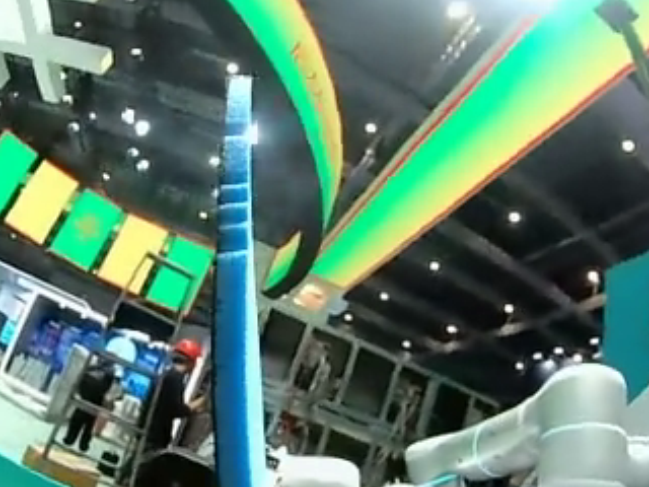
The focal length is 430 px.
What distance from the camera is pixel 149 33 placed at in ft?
15.181

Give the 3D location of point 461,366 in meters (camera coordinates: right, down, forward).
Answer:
(2.539, 2.127, 7.340)

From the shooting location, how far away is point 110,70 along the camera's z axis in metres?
5.198

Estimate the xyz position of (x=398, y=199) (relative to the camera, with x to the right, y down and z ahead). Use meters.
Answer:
(0.897, -0.548, 5.183)

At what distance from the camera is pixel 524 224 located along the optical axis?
5523mm

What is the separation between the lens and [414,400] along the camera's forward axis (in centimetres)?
243.8

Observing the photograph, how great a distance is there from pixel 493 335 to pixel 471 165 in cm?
406.5

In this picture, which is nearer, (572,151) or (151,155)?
(572,151)

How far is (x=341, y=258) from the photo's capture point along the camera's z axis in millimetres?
6298

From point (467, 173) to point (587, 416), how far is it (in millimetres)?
4318

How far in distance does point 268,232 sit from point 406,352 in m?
3.147

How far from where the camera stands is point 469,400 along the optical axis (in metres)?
2.662

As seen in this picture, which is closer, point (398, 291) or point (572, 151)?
point (572, 151)

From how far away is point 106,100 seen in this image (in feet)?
18.613

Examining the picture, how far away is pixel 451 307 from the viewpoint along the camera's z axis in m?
7.181

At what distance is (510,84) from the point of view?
3.426 metres

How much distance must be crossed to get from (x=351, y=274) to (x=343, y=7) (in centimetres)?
385.0

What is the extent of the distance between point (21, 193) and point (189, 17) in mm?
4183

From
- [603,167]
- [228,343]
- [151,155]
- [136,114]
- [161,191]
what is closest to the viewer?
[228,343]

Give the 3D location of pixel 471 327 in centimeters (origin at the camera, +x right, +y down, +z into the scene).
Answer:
(267.0, 140.9, 733.3)

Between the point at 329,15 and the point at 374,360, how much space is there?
147.24 inches

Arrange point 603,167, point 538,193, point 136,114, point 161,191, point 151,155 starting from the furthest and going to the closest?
1. point 161,191
2. point 151,155
3. point 136,114
4. point 538,193
5. point 603,167
